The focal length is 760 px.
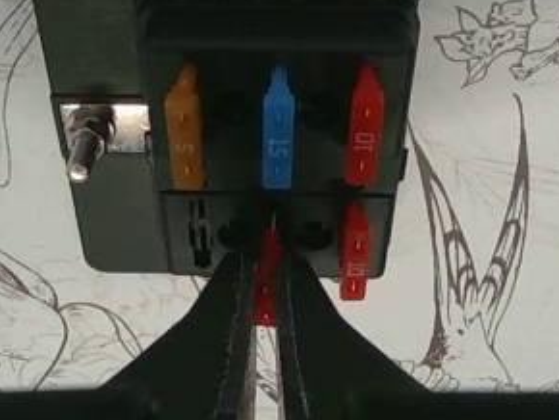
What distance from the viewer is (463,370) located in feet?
0.701

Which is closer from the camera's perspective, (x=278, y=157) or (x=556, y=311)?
(x=278, y=157)

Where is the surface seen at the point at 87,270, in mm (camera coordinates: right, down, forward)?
(-48, 15, 189)

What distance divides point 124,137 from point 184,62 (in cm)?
3.3

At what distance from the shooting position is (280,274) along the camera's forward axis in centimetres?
13.0

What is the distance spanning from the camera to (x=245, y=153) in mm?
138

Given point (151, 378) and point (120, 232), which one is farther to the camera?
point (120, 232)

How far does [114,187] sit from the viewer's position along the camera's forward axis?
16.2 centimetres

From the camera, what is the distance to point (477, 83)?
5.99 inches

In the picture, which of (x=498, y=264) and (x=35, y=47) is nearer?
(x=35, y=47)

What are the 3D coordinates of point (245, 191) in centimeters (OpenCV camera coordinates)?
(-0.6, -0.4, 14.4)

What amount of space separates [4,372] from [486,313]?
13.5cm

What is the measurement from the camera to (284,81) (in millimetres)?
124

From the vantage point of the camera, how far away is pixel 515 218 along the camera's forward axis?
0.578ft

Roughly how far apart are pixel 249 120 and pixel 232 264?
26mm

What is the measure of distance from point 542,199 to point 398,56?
0.066 m

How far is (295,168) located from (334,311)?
1.52 inches

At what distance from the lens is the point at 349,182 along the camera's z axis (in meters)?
0.133

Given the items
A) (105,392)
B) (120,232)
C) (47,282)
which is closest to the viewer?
(105,392)

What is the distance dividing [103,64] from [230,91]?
29 mm

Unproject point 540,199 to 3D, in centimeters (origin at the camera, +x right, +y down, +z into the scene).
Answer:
(6.0, -0.3, 17.2)

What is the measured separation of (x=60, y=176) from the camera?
170mm

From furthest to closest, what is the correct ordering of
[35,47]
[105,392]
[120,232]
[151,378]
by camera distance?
[120,232] → [35,47] → [151,378] → [105,392]
